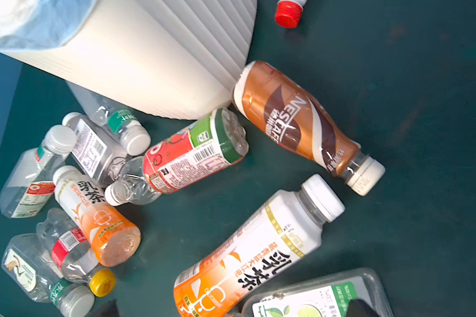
If the robot must leave behind whichever item appears nearer the top of the photo, which of the red cap at 289,14 or the brown bottle at 300,125 does it take? Format: JSON
=> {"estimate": "the brown bottle"}
Turn the image upside down: which of the orange-label bottle at 244,259 or the red cap at 289,14 would now appear lower? Format: JSON
=> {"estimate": "the red cap"}
Is the red cap at 289,14 inside a full-height crop that spans from the image's left edge to the gripper? Format: JSON
=> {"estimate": "no"}
If each object's y is its pixel distance from the top edge of the image, which is farther from zero, the brown bottle at 300,125 or the orange-label bottle at 244,259? Format: JSON
=> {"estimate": "the orange-label bottle"}
